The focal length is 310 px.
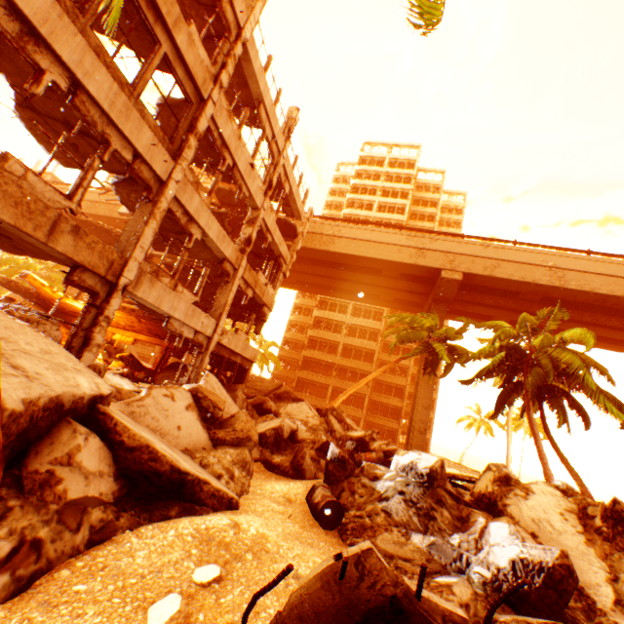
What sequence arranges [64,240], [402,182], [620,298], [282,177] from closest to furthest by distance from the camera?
[64,240] < [282,177] < [620,298] < [402,182]

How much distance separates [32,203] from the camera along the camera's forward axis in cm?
552

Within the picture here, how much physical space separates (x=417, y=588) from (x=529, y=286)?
2915 centimetres

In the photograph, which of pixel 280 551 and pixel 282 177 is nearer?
pixel 280 551

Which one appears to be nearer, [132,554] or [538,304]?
[132,554]

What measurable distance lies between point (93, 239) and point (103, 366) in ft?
9.95

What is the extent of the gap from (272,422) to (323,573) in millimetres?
9256

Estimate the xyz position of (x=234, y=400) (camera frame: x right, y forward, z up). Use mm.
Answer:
(-2853, 11484, -3248)

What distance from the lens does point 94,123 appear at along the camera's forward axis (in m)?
6.37

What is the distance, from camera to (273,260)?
55.2ft

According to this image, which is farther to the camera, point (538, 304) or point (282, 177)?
point (538, 304)

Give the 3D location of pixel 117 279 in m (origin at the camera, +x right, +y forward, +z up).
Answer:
(-4.68, 7.51, 0.79)

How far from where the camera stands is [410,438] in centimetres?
2595

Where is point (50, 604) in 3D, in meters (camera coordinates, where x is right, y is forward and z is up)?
(-2.04, 2.43, -2.28)

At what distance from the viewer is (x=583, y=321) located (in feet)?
92.9

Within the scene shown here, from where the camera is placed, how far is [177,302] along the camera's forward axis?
9.79 m

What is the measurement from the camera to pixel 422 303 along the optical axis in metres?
35.6

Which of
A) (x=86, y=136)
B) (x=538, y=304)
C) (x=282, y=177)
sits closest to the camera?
(x=86, y=136)

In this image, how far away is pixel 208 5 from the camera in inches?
387

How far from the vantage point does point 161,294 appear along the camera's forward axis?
9023 mm

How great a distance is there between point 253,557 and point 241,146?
12018 millimetres

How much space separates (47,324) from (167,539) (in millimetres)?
5091

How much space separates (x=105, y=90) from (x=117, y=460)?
705cm
